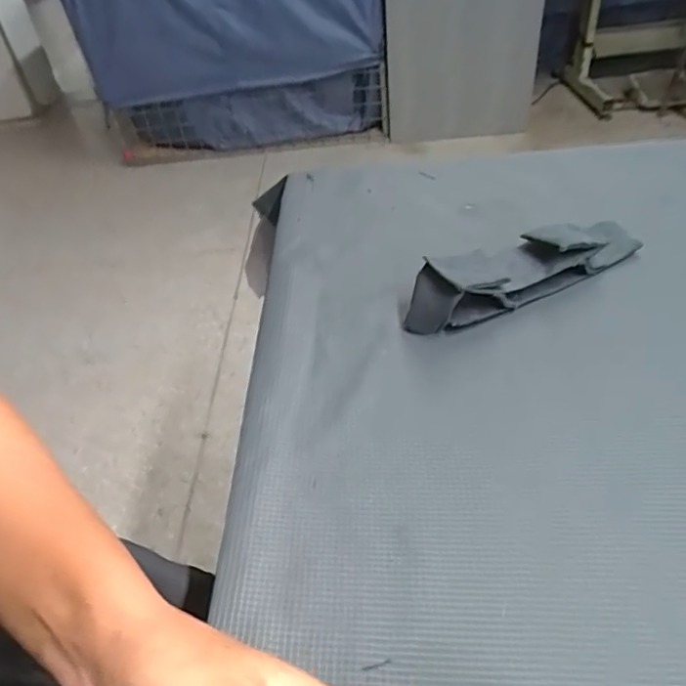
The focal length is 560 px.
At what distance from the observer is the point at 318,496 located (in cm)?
32.0

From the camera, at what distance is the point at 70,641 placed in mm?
197

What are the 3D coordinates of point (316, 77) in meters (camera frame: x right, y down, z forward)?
(-0.125, -1.232, 2.587)

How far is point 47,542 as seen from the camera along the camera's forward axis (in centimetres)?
21.7

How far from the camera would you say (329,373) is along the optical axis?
39.2 centimetres

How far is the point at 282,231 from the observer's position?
559 mm

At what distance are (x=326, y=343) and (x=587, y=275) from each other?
20.9 cm

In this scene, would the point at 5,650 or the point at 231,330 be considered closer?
the point at 5,650

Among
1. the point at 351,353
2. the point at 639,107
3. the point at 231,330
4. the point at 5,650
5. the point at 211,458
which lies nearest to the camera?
the point at 5,650

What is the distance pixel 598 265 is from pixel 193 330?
1.681 meters

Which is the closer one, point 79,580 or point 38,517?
point 79,580

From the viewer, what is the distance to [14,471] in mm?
244

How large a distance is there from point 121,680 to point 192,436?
1.368m

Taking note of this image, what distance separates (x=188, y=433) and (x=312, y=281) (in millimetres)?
1127

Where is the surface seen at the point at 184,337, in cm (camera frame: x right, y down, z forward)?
(-53.3, -1.8, 187.2)

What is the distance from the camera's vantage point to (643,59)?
233.1cm

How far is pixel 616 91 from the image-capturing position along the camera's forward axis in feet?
8.089

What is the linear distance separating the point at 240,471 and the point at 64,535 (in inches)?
4.80

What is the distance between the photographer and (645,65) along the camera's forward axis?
232.3 cm

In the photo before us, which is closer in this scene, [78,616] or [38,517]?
[78,616]

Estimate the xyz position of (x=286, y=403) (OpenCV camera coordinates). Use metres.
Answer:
(-0.038, 0.040, 0.372)

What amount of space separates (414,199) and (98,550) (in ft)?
1.435

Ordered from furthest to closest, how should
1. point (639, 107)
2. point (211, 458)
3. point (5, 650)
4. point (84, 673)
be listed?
point (639, 107), point (211, 458), point (5, 650), point (84, 673)
